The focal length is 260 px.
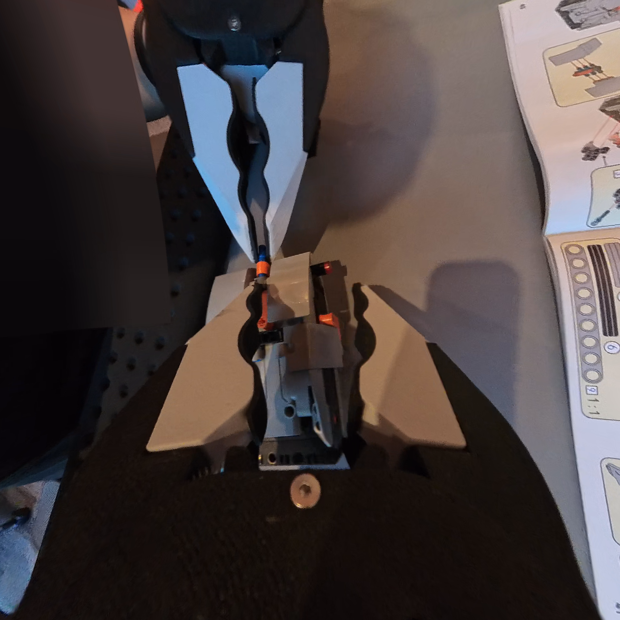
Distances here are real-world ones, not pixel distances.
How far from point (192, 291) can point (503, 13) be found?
0.305 m

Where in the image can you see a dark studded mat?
(174,218)

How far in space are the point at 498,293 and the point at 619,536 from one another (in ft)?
0.396

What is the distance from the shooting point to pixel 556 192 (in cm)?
14.1

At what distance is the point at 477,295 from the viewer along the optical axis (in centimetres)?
15.7

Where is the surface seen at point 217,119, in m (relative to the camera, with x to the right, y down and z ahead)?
(-0.049, -0.100, 0.136)

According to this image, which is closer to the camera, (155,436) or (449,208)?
(155,436)

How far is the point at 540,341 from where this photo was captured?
0.142 meters

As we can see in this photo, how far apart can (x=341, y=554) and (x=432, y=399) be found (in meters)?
0.045

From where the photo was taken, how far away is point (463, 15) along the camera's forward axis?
0.646 feet

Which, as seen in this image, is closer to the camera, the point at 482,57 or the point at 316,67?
the point at 316,67

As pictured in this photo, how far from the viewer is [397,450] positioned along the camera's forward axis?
0.065 meters

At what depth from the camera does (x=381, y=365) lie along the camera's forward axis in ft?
0.274

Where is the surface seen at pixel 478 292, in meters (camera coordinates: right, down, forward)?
(0.101, -0.011, 0.157)

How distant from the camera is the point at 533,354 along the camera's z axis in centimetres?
14.2

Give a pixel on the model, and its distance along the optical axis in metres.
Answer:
[295,386], 0.138 metres

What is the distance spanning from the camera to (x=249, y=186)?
23.3 cm

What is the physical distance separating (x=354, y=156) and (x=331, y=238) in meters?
0.069

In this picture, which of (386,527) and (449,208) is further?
(449,208)
